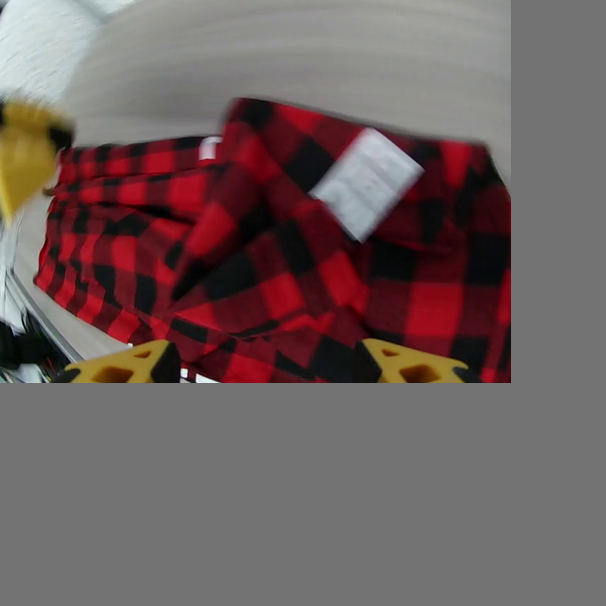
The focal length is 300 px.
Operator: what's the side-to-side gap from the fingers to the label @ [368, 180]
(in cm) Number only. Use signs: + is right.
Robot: +6.8
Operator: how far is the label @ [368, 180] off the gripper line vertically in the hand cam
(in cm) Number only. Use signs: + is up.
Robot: +1.0
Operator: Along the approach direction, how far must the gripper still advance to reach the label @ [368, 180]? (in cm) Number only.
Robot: 13.5
